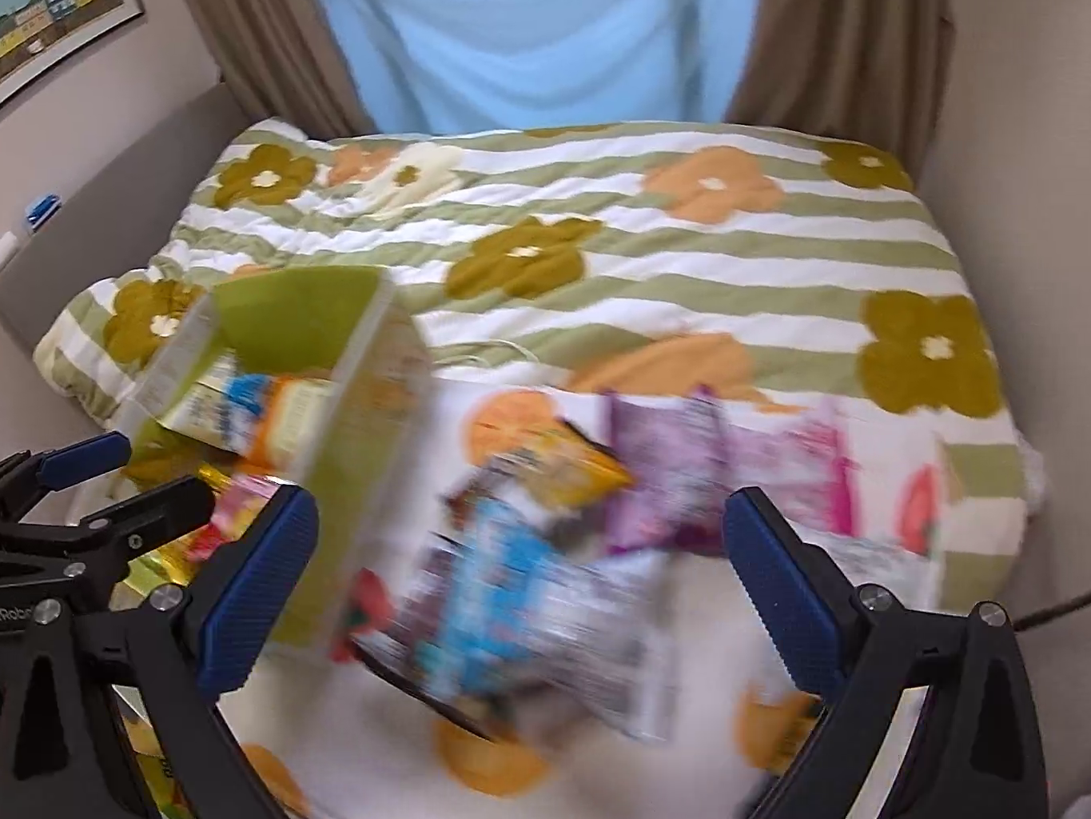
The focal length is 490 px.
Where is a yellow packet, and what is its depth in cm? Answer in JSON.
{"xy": [565, 470], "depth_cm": 31.1}
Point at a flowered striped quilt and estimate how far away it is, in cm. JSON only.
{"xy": [770, 268], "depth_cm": 73.3}
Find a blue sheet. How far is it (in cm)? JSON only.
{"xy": [601, 15], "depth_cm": 115.2}
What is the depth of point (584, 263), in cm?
83.2
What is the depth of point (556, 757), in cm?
24.1
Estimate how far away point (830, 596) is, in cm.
6.7
